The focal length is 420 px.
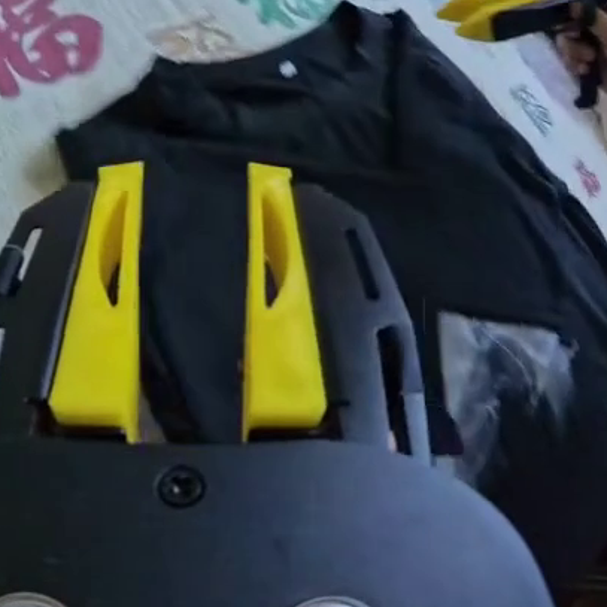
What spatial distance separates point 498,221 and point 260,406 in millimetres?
334

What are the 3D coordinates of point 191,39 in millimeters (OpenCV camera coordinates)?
(-81, -202, 271)

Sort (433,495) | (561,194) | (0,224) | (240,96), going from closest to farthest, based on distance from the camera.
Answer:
1. (433,495)
2. (0,224)
3. (240,96)
4. (561,194)

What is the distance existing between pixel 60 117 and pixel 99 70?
49 millimetres

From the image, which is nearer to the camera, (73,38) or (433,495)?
(433,495)

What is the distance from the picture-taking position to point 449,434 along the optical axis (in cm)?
29.7

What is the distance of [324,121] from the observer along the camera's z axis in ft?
0.95

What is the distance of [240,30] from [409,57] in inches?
6.24

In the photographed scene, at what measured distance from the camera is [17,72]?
0.21 meters

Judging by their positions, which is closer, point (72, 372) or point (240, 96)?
point (72, 372)

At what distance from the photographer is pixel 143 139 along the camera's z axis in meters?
0.23

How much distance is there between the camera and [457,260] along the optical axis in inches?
12.59

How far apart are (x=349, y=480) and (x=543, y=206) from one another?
40.5 centimetres

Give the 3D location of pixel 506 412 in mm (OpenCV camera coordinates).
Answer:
(160, 93, 325)

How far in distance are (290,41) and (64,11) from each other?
0.19 meters

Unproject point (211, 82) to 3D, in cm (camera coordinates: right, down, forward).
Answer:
(-6.2, -15.5, 26.3)

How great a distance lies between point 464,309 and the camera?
12.46 inches

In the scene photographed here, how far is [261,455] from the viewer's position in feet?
0.20

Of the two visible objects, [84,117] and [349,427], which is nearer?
[349,427]

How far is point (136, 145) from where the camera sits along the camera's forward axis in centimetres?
22.8

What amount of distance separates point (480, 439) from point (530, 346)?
0.09 metres

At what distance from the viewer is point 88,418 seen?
2.56 inches

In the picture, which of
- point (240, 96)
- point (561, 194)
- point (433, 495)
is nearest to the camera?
point (433, 495)
